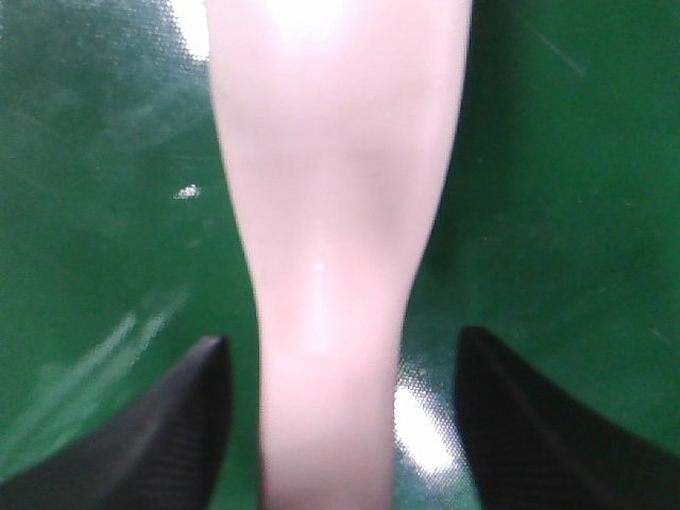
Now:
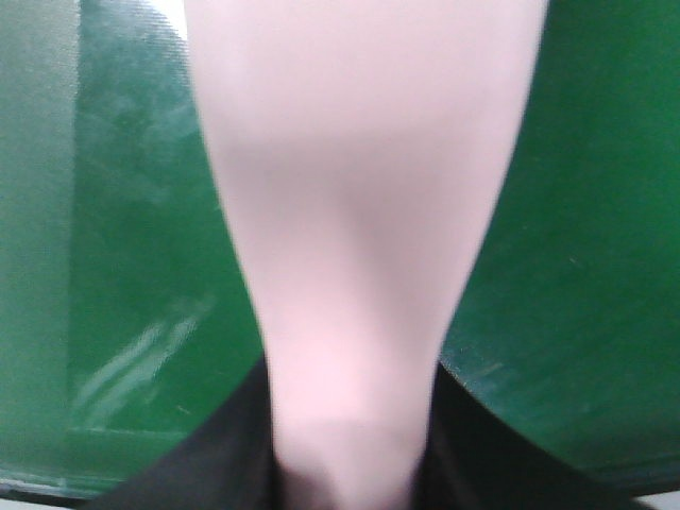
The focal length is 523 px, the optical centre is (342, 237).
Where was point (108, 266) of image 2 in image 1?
[43, 313]
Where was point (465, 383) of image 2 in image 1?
hidden
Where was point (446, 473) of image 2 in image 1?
on the gripper
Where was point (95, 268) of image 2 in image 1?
[25, 315]
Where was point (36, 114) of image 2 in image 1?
out of view
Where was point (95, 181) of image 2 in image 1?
[24, 201]
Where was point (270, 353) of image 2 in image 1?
moved
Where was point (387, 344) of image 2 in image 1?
moved
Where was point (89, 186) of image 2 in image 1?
[17, 208]
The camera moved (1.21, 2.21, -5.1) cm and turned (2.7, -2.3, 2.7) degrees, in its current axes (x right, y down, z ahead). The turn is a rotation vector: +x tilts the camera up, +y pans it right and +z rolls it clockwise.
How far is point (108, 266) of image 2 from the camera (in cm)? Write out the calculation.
In image 1: (43, 313)
Lens distortion: small
With the camera's turn undone = (43, 313) rotated by (-2.7, 2.3, -2.7) degrees = (72, 350)
Shift in y = 350 − 266 = 84 px
Pixels from centre = 350 − 237 = 113 px
Depth = (focal length × move down − pixels from centre × move ahead) / shift = (523 × 2.21 − 113 × (-5.1)) / 84 = (1155.83 − (-576.3)) / 84 = 1732.13 / 84 = 20.6 cm
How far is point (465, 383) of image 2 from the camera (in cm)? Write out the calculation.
In image 1: hidden, so can't triangulate
Depth ≈ 21.3 cm
